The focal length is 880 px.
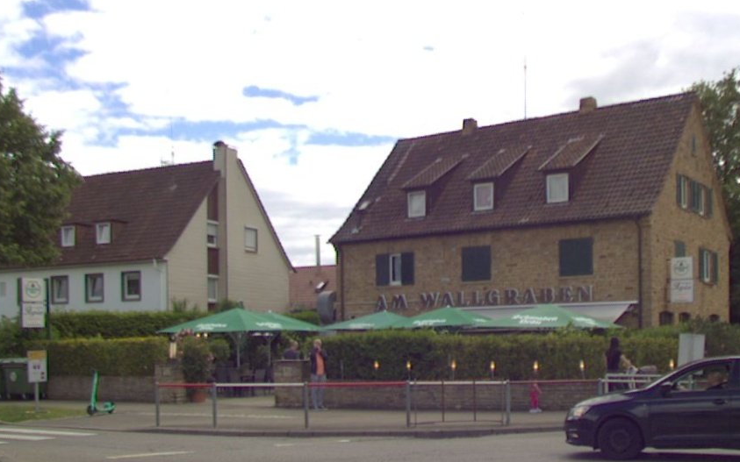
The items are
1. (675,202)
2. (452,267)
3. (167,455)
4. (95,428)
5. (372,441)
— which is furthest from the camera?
(452,267)

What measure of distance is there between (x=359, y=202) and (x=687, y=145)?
15.3m

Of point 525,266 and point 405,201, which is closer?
point 525,266

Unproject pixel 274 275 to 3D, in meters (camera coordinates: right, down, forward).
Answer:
(-5.37, 2.49, 49.78)

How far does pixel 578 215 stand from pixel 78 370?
19032 millimetres

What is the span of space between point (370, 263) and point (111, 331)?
453 inches

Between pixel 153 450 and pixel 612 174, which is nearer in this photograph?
pixel 153 450

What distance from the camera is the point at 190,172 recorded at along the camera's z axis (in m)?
48.6

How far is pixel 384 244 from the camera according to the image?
1551 inches

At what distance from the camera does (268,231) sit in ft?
163

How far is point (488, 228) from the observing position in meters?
35.7

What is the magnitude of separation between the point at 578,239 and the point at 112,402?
1799 cm

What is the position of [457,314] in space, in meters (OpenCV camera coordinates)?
(3.12, 2.87, 30.59)

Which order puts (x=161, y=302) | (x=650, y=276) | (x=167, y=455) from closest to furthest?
1. (x=167, y=455)
2. (x=650, y=276)
3. (x=161, y=302)

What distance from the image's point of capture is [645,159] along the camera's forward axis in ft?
114

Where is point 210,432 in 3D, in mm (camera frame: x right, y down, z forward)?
(-3217, 3978, 17557)

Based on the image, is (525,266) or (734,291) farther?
(734,291)

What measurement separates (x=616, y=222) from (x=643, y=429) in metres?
22.3

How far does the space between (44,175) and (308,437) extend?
13.9m

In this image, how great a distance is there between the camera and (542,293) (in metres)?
34.2

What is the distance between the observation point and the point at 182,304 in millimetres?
39014

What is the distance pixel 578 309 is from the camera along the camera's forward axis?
32989mm

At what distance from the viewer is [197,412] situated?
24.3 m
